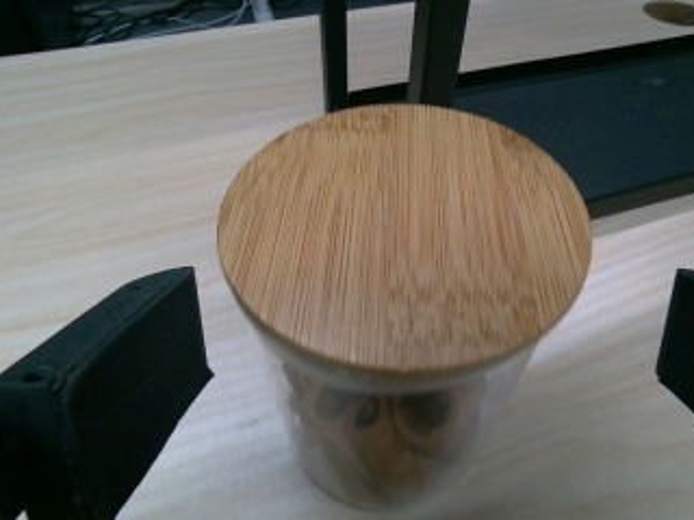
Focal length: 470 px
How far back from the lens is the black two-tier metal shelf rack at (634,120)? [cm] 22.2 cm or so.
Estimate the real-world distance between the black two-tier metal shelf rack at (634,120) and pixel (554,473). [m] I'd say 0.179 m.
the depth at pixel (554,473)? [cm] I'd estimate 13.6 cm.
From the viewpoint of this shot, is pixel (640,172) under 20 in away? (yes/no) yes
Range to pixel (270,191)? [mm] Depth: 89 mm.
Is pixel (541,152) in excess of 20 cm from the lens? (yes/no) no
